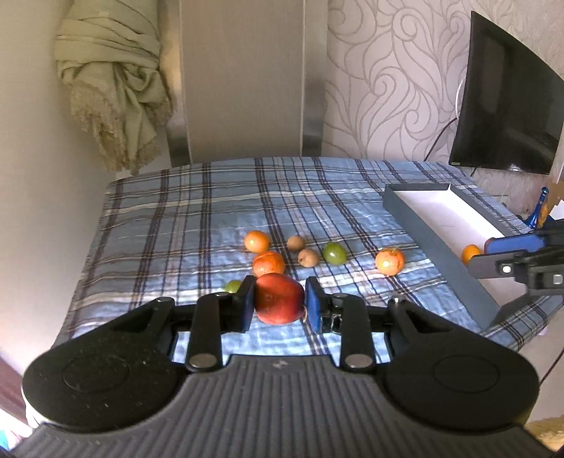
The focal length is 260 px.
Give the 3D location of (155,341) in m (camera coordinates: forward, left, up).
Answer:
(0.065, 0.037, -0.035)

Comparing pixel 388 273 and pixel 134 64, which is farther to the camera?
pixel 134 64

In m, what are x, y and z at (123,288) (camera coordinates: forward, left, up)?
(0.291, 0.204, -0.086)

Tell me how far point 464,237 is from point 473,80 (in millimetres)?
566

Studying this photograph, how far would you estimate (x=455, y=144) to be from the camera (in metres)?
0.694

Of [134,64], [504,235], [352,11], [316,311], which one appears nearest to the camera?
[316,311]

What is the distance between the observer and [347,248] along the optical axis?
0.367 metres

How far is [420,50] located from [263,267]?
30.33 inches

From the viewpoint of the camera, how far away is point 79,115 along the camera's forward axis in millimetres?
345

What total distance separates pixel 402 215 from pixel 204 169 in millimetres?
383

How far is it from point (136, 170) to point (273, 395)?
59.0 cm

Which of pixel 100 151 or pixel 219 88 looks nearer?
pixel 100 151

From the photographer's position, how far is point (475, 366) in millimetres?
47

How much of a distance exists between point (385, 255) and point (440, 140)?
0.697 m

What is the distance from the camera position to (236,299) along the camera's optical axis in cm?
10.8

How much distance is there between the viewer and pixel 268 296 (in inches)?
5.21

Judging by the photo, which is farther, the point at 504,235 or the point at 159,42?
the point at 159,42

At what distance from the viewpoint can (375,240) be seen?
382 mm

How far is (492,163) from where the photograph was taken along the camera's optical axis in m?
0.756

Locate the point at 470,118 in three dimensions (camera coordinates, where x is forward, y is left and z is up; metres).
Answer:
(0.637, -0.605, 0.332)

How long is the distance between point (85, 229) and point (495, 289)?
0.724m

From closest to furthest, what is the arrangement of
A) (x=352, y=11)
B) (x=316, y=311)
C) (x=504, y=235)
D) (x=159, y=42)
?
1. (x=316, y=311)
2. (x=504, y=235)
3. (x=159, y=42)
4. (x=352, y=11)

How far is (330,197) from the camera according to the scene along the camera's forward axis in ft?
1.599
